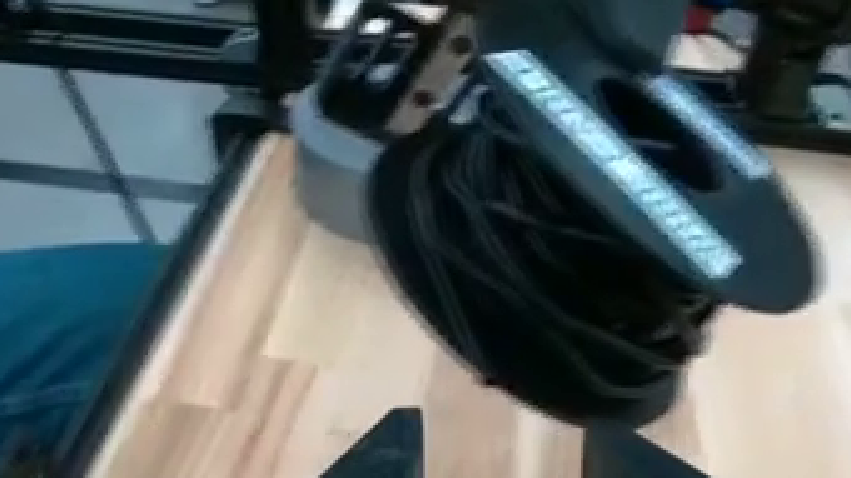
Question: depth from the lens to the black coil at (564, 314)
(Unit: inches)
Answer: 4.4in

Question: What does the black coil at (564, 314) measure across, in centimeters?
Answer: 2.8cm

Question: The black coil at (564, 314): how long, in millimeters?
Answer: 55mm

